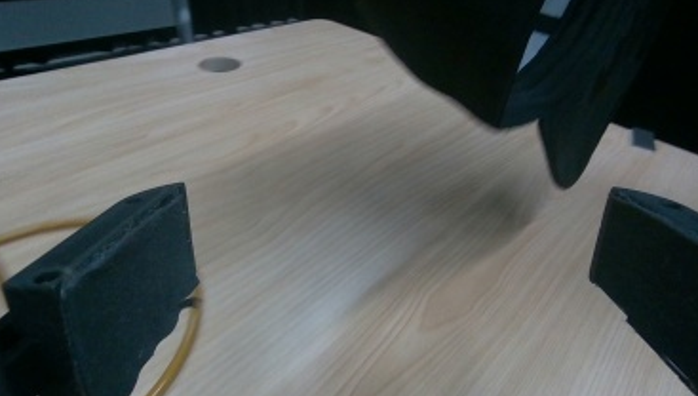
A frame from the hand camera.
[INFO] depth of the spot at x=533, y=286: 0.26 m
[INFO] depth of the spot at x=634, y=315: 0.08 m
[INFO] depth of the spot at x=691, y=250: 0.07 m
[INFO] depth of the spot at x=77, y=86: 0.43 m
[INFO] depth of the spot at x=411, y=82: 0.50 m
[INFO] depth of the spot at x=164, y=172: 0.32 m
